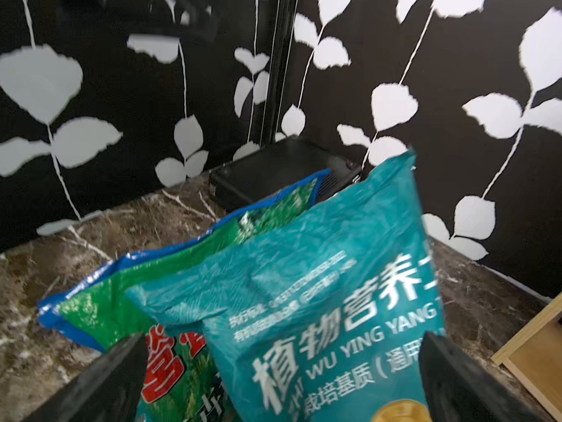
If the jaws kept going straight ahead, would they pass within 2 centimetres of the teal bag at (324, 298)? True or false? False.
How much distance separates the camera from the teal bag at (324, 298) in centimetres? Around 15.5 centimetres.
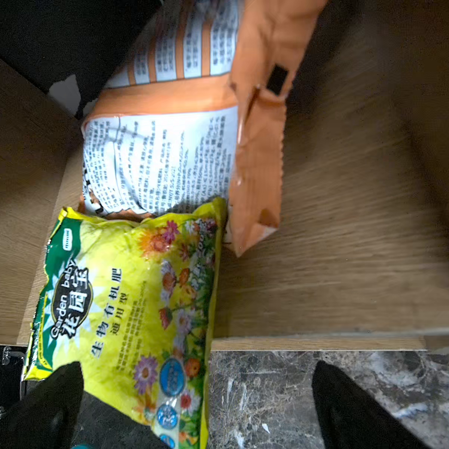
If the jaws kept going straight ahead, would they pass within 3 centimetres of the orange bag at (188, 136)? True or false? False.
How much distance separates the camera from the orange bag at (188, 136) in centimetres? Around 12.9 centimetres.
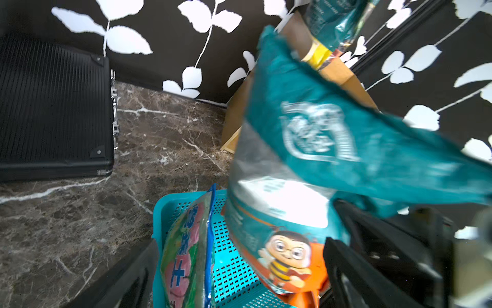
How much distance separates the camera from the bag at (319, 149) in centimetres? Around 13.5 centimetres.
